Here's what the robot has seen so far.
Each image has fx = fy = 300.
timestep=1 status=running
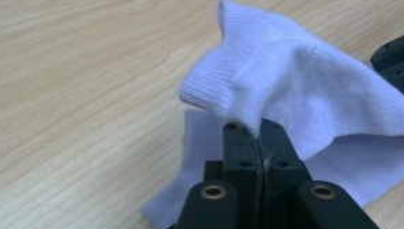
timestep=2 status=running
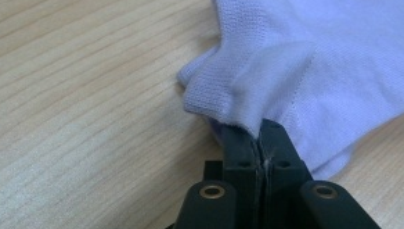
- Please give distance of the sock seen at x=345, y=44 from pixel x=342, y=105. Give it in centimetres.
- The distance is about 2.7 cm.
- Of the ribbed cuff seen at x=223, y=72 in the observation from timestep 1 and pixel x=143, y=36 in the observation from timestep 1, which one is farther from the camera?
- My answer is pixel x=143, y=36 in the observation from timestep 1.
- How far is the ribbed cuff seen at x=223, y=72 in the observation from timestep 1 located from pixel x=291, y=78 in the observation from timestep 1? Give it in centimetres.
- roughly 2.4 cm
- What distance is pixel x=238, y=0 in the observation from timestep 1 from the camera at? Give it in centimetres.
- Close to 24.7 cm.
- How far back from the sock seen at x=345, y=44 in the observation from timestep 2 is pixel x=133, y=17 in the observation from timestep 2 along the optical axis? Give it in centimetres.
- My estimate is 3.0 cm.
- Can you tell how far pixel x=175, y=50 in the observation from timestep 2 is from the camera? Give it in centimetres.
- That's 13.8 cm.
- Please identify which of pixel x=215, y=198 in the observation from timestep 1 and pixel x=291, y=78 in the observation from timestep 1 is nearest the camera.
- Pixel x=215, y=198 in the observation from timestep 1 is closer.
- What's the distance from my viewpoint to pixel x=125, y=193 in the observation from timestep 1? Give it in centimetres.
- It's about 14.8 cm away.
